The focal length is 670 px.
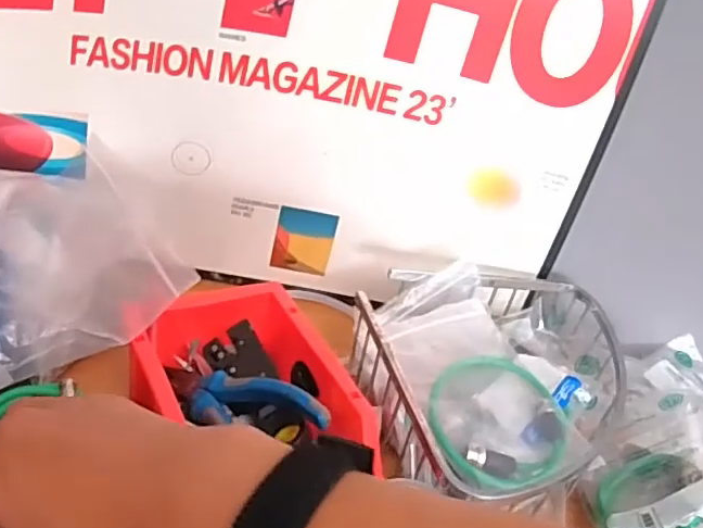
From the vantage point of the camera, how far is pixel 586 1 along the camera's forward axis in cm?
47.0

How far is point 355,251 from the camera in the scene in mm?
599

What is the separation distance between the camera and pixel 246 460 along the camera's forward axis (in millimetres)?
208

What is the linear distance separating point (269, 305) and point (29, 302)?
0.176 metres

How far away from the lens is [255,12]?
0.481 m

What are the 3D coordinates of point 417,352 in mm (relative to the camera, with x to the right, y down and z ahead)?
(49, 66, 502)

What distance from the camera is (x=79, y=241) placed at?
20.25 inches

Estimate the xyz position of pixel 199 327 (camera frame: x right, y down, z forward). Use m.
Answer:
(-0.109, 0.044, 0.473)

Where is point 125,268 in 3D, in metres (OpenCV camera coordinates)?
(-0.182, -0.001, 0.522)

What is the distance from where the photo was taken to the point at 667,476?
45.6cm

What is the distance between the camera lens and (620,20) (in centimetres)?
48.0

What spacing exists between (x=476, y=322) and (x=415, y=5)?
0.860ft

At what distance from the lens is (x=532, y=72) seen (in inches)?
19.85

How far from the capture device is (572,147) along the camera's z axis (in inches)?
21.35
